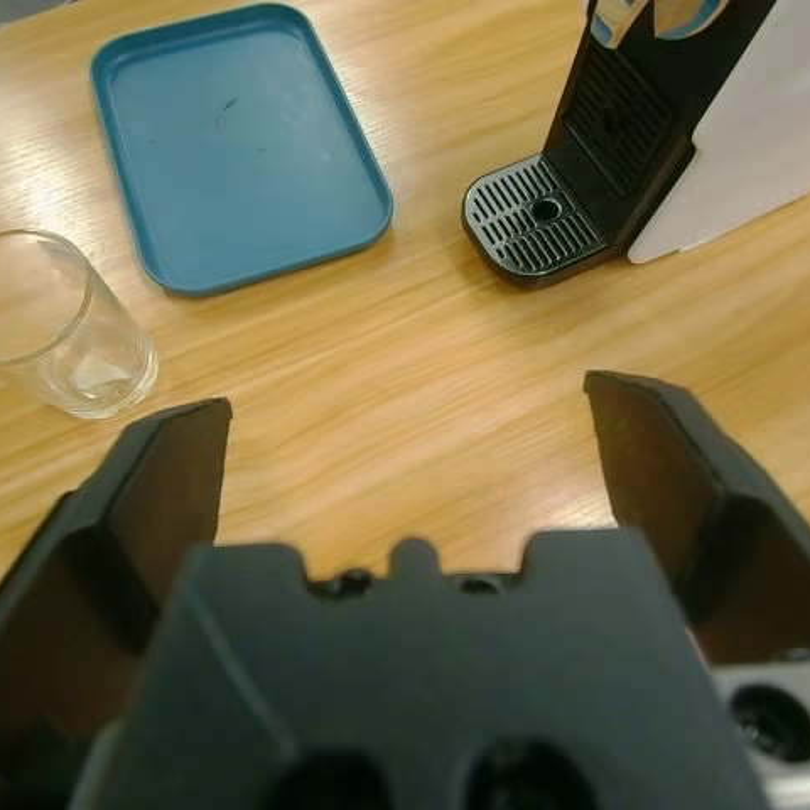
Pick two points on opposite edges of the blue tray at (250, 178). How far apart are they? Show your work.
True span ≈ 17.2 cm
Opposite edges: (118, 179), (352, 112)
Apparent span = √((352 - 118)² + (179 - 112)²) = 243 px
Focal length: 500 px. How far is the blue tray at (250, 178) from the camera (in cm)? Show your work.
Distance from the camera = focal length × true span / apparent span = 500 × 17.2 / 243 = 35.4 cm
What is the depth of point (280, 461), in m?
0.297
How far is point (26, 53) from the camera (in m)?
0.378
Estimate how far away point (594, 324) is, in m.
0.334
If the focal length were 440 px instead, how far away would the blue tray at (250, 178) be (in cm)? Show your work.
Distance from the camera = focal length × true span / apparent span = 440 × 17.2 / 243 = 31.1 cm
